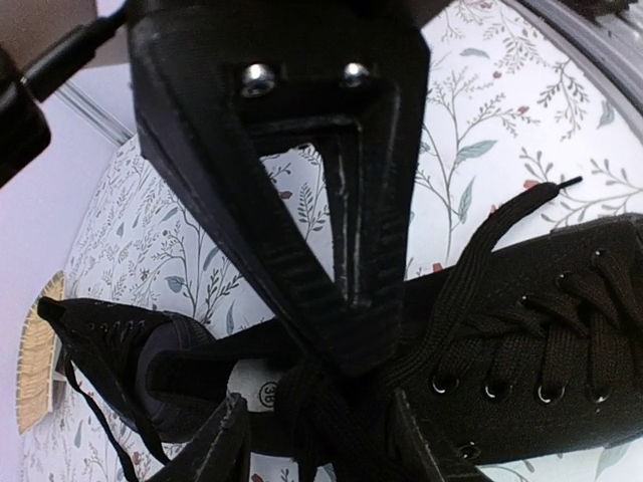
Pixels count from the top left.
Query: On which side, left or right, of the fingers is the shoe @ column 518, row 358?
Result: right
